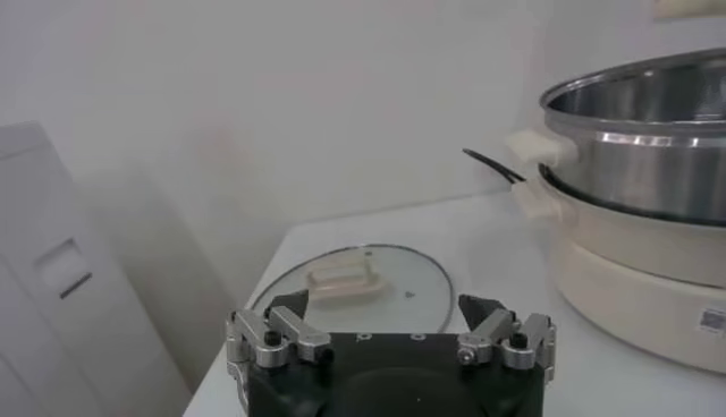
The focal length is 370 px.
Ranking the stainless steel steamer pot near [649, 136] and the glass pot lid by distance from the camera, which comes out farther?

the glass pot lid

